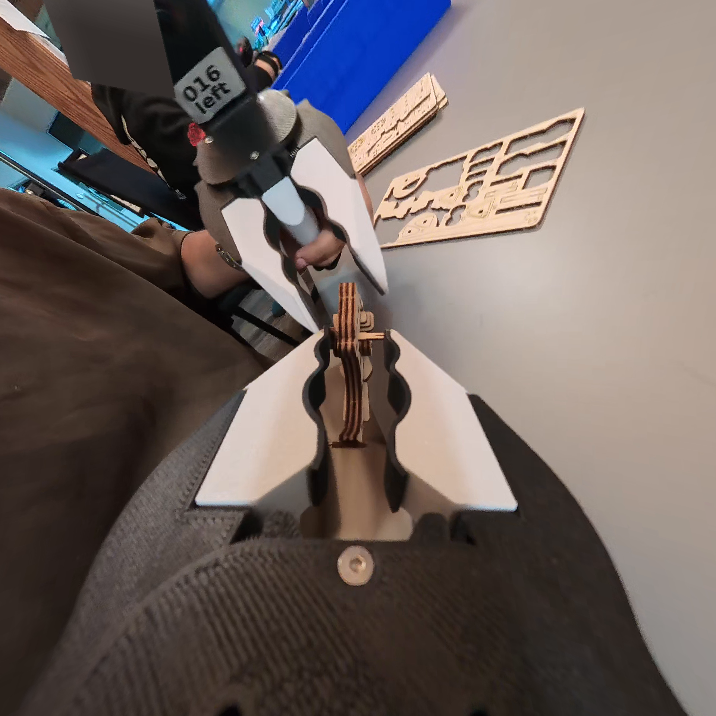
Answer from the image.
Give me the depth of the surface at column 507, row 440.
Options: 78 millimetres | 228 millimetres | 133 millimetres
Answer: 78 millimetres
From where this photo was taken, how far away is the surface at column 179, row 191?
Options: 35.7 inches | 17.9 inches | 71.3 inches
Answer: 35.7 inches
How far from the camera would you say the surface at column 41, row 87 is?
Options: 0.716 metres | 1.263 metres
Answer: 1.263 metres
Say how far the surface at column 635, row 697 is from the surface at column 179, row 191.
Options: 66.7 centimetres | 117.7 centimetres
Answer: 117.7 centimetres
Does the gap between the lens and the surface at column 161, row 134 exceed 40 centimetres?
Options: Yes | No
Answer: Yes
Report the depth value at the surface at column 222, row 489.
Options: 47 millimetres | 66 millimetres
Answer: 66 millimetres
